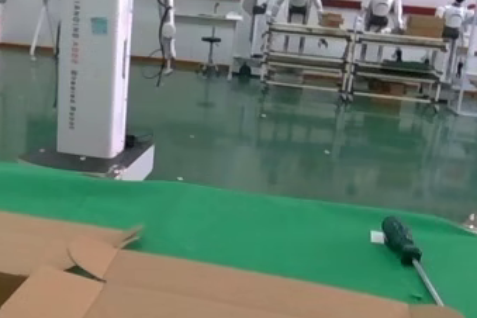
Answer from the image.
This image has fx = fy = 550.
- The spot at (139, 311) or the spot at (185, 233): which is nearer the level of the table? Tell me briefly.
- It's the spot at (185, 233).
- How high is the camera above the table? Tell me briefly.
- It's 27.8cm up.
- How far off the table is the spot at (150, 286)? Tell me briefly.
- It's 5.8cm up.
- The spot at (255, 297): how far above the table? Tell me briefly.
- Its height is 5.8cm.
